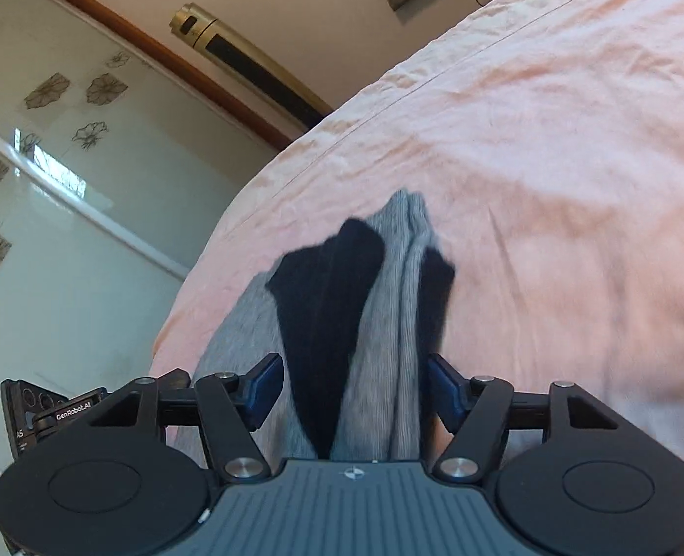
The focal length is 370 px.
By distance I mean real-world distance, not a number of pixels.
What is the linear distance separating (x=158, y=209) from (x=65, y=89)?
2.007ft

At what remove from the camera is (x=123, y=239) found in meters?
0.882

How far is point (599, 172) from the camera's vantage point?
13.1cm

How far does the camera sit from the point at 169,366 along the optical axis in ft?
1.656

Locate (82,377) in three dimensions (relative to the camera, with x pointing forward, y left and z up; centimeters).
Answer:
(69.7, 63.2, -24.3)

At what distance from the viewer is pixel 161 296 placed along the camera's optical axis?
0.924m

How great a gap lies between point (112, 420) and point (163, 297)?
965mm

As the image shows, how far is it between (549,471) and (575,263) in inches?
3.99

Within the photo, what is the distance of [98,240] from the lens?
83.4cm

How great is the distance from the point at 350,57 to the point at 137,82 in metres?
0.817

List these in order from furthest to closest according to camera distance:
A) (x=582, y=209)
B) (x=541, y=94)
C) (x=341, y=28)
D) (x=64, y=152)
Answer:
(x=341, y=28) → (x=64, y=152) → (x=541, y=94) → (x=582, y=209)

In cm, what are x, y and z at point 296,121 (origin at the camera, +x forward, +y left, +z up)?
(114.5, 15.5, 52.7)

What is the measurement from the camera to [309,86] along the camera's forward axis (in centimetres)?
123.5

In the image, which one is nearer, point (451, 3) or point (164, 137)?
point (451, 3)

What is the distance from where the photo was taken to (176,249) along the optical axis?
40.17 inches

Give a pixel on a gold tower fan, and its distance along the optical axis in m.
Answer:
(250, 65), 0.995 m

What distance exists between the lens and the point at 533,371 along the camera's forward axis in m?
0.118

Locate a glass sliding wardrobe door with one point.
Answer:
(63,192)

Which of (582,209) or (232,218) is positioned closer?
(582,209)
